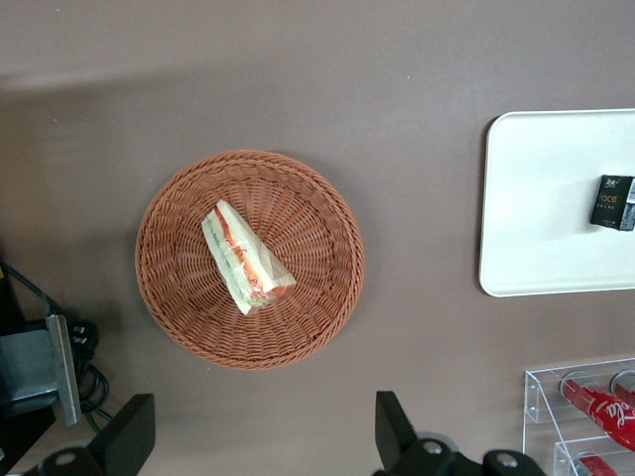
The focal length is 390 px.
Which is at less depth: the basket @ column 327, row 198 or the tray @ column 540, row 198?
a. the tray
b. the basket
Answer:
b.
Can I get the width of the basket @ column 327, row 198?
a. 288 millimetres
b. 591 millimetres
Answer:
a.
